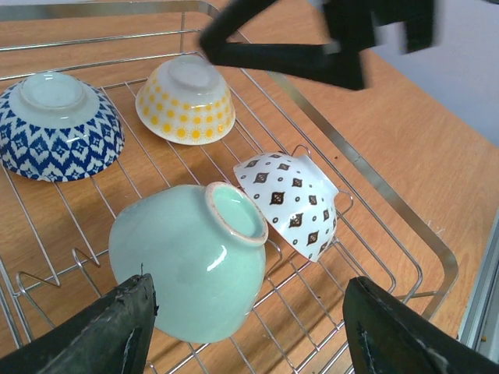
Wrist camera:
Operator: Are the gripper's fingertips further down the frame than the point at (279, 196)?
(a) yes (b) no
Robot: (a)
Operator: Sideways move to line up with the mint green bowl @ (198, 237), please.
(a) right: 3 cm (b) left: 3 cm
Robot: (b)
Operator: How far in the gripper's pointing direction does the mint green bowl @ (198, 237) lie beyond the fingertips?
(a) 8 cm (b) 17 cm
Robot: (a)
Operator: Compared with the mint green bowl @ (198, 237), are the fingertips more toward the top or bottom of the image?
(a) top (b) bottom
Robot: (b)
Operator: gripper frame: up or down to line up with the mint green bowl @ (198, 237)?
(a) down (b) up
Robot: (a)
